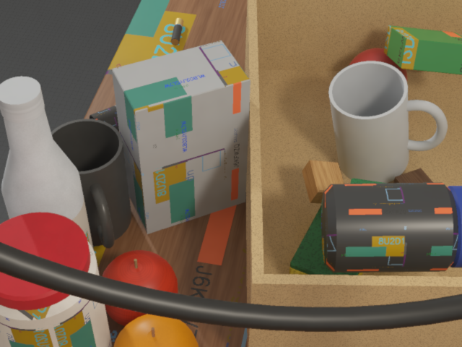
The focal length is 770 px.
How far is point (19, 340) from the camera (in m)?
0.540
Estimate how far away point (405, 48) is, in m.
0.746
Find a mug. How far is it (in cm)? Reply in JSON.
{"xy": [380, 134], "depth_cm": 71.3}
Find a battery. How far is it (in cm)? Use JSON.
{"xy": [177, 31], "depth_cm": 95.0}
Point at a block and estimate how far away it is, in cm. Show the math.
Position in the image: (320, 178)
Endpoints: (306, 184), (340, 175)
Span in pixels = √((340 − 306)² + (184 − 175)²) = 35 px
Physical span ≈ 3.3 cm
Depth = focal length × physical span / span in pixels = 770 × 3.3 / 35 = 72.6 cm
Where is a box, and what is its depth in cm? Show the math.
Position in the image: (183, 134)
Endpoints: (123, 146), (247, 127)
Span in pixels = √((247 − 123)² + (146 − 127)²) = 125 px
Physical span ≈ 11.5 cm
Depth = focal length × physical span / span in pixels = 770 × 11.5 / 125 = 70.8 cm
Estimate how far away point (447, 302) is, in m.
0.326
